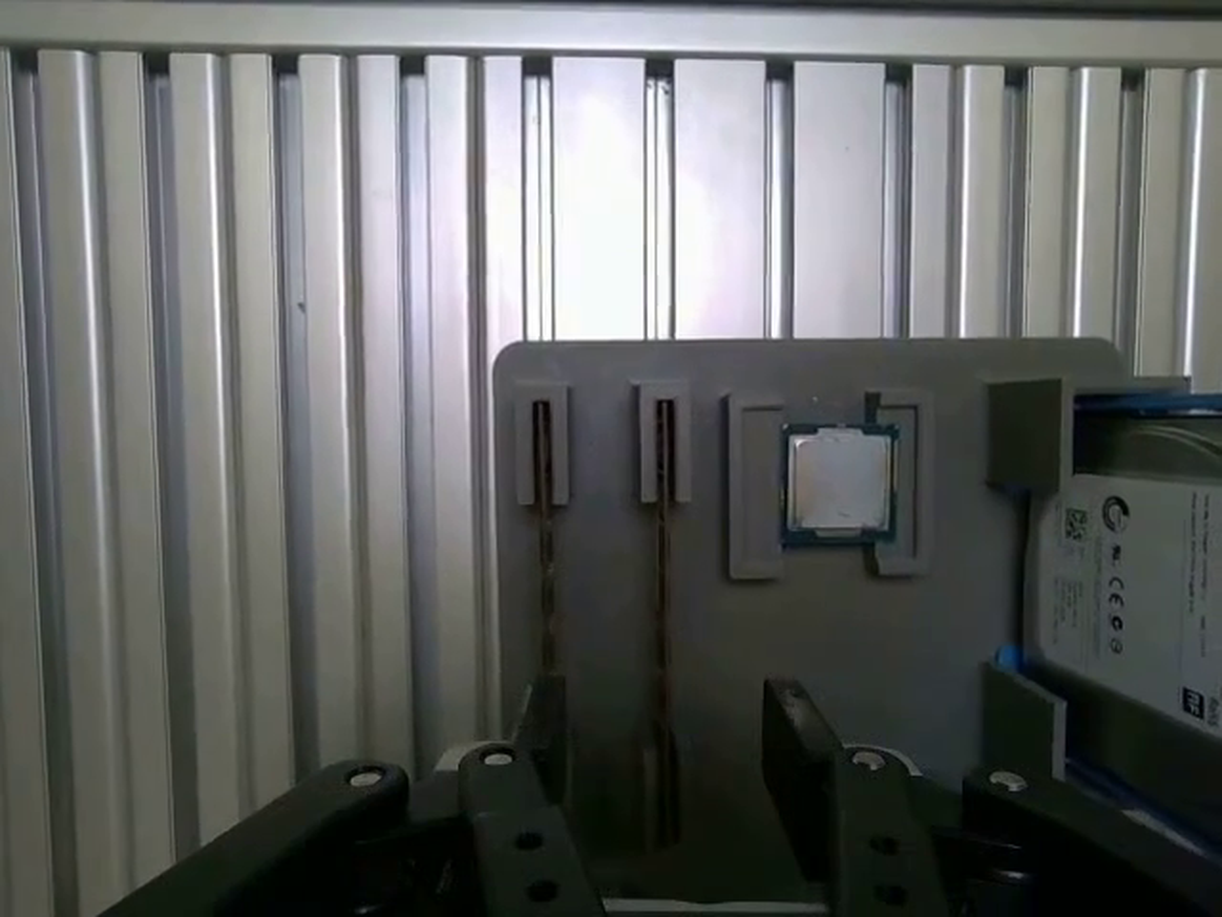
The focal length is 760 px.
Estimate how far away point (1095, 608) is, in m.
0.209
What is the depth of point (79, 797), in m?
0.249
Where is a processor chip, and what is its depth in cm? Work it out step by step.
Pixel: (837, 467)
Edge pixels: (840, 426), (840, 543)
Apparent size = 543 − 426 = 117 px
Actual size ≈ 3.6 cm
Distance = focal length × actual size / apparent size = 760 × 3.6 / 117 = 23.4 cm
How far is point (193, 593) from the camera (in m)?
0.246
